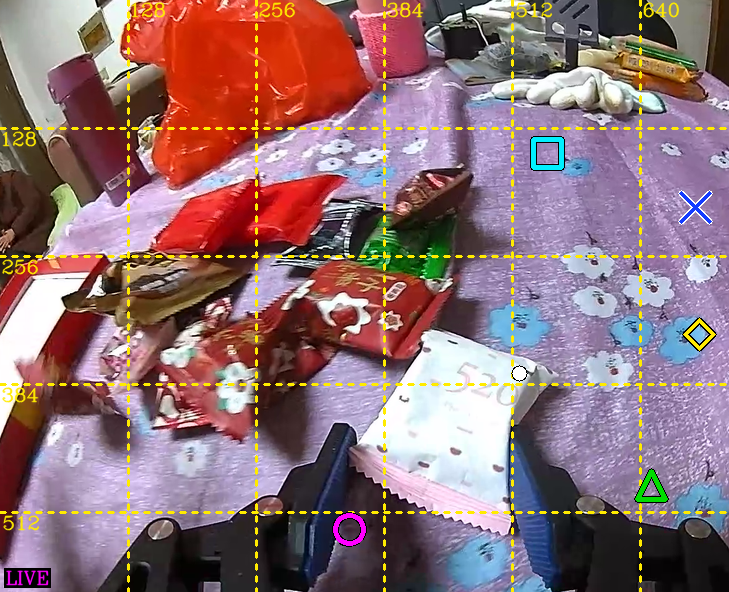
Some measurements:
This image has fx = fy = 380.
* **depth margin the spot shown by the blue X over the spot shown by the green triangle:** 3 in
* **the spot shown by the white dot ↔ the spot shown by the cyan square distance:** 7 in
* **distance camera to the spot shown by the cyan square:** 9 in
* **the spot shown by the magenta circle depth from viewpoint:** 4 in
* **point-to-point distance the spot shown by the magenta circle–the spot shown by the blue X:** 10 in
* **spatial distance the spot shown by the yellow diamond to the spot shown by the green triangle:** 3 in
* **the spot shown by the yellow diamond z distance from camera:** 5 in
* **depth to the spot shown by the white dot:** 4 in
